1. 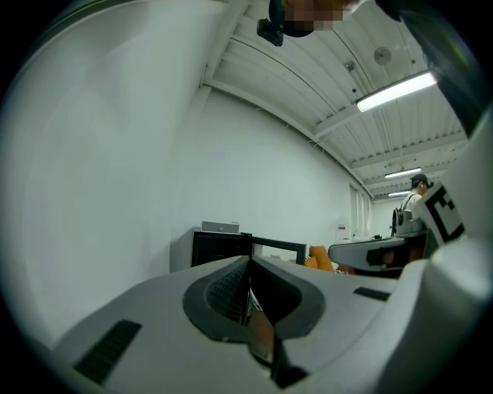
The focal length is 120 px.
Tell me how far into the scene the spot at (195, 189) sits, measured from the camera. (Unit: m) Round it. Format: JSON {"value_m": 1.1}
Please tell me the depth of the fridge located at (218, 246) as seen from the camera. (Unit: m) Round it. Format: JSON {"value_m": 0.7}
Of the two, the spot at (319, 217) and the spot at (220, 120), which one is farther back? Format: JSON {"value": "spot at (319, 217)"}
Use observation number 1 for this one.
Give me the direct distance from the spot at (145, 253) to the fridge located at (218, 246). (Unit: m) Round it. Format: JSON {"value_m": 0.5}
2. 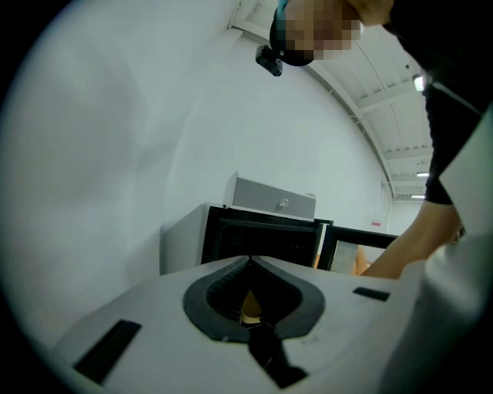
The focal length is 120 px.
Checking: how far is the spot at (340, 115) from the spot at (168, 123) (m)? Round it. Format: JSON {"value_m": 2.4}
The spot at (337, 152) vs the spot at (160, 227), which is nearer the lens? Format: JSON {"value": "spot at (160, 227)"}
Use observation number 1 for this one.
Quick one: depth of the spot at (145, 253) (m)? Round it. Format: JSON {"value_m": 0.6}
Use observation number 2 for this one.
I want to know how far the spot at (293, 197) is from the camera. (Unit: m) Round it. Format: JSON {"value_m": 0.3}
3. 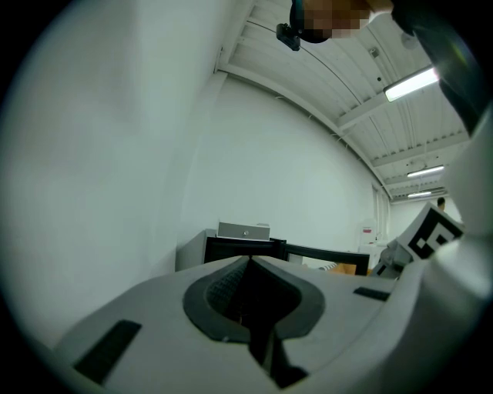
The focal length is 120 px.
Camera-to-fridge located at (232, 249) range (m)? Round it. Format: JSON {"value_m": 0.5}
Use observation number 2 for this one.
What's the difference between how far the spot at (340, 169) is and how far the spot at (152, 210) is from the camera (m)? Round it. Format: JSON {"value_m": 0.7}
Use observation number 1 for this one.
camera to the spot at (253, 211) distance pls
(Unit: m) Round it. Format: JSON {"value_m": 1.4}
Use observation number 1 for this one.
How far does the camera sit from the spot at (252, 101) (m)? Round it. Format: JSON {"value_m": 1.8}
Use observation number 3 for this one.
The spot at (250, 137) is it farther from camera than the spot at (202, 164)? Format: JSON {"value": true}
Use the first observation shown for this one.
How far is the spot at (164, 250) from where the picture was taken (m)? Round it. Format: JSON {"value_m": 0.8}
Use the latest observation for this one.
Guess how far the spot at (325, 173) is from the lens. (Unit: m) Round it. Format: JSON {"value_m": 1.6}
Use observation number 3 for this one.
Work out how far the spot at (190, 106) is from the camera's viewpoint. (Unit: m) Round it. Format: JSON {"value_m": 0.9}
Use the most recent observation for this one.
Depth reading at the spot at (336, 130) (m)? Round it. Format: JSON {"value_m": 2.0}
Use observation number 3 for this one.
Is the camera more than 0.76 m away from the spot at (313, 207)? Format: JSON {"value": true}
